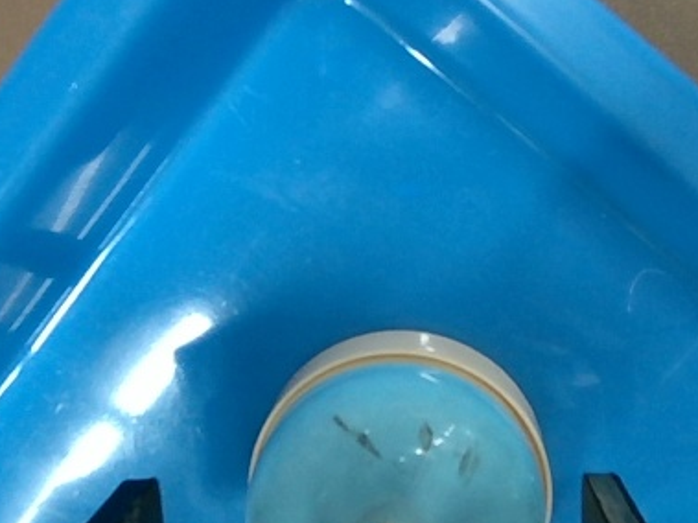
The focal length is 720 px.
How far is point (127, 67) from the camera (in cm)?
12.5
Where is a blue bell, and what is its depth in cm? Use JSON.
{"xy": [398, 509], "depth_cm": 12.4}
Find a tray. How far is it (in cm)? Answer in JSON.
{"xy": [65, 209], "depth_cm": 13.7}
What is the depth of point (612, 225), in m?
0.155
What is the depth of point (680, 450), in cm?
16.1
